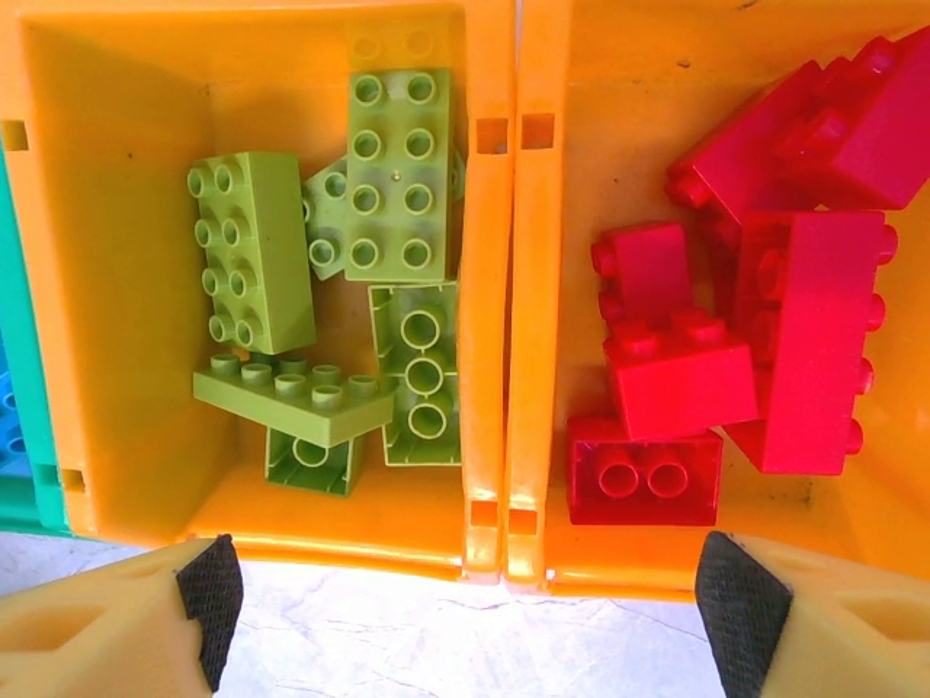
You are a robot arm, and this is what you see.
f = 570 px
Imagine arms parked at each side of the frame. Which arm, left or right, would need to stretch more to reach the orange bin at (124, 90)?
Right.
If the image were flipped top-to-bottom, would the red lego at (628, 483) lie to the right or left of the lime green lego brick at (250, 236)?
Right.
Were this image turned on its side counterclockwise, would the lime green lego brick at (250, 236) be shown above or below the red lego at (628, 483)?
Below.
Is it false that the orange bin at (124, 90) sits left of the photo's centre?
No.
